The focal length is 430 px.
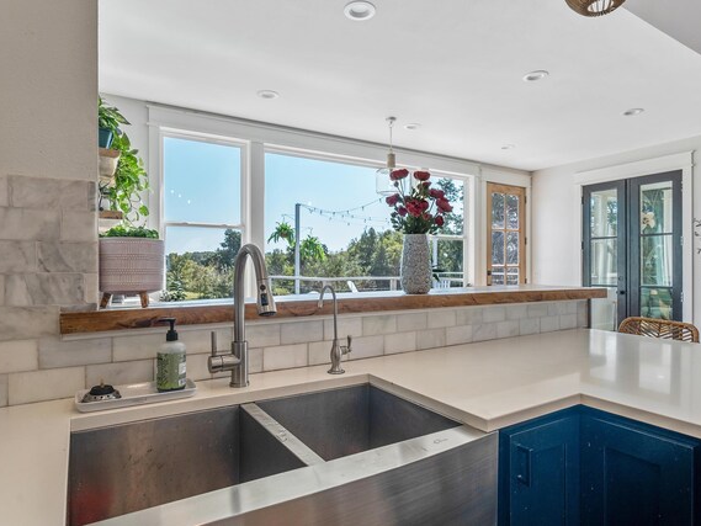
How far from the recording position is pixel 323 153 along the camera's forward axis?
4.64 m

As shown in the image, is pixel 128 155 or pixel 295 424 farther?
pixel 128 155

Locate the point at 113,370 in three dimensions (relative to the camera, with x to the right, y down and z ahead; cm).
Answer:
(-61, 27, 112)

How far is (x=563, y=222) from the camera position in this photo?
5713 mm

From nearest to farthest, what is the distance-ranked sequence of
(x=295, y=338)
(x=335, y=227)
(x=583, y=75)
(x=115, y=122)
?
1. (x=295, y=338)
2. (x=115, y=122)
3. (x=583, y=75)
4. (x=335, y=227)

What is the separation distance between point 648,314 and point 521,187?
2370 millimetres

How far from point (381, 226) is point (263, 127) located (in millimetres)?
1901

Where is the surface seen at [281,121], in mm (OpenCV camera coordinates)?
(-667, -1377, 4175)

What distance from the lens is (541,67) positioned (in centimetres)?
289

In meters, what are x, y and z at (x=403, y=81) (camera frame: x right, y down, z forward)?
(0.40, -1.36, 3.19)

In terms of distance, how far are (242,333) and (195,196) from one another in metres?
3.19

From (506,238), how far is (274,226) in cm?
341

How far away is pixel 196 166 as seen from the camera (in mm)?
4037

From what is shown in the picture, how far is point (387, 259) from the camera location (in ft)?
17.6

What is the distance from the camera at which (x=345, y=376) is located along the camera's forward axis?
4.11 ft

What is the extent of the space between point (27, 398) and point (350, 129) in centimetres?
386

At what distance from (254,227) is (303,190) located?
79 centimetres

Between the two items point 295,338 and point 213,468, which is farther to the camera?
point 295,338

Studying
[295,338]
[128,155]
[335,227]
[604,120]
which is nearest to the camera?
[295,338]

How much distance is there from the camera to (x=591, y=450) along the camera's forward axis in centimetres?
103

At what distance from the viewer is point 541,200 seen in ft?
19.9

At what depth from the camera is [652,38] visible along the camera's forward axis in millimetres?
2488

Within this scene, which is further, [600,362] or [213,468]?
[600,362]
